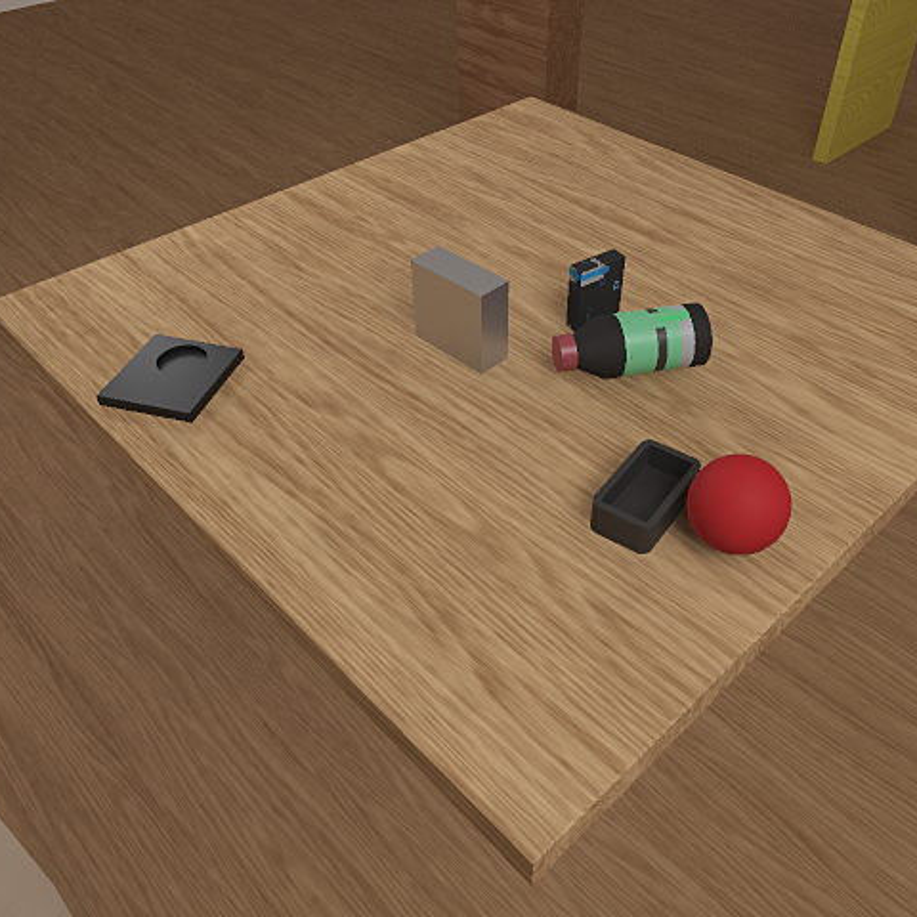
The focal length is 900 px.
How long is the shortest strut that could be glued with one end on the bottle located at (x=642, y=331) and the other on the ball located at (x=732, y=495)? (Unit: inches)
5.4
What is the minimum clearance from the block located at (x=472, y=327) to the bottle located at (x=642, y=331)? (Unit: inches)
1.5
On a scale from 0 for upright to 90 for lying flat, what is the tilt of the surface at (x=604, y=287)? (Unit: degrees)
0
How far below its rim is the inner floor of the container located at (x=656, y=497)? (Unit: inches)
0.8
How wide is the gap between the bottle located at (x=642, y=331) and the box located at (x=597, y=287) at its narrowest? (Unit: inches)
1.3
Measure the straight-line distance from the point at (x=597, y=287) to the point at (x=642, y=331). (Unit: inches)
3.2
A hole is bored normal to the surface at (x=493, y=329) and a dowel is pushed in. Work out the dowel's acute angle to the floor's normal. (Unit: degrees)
90
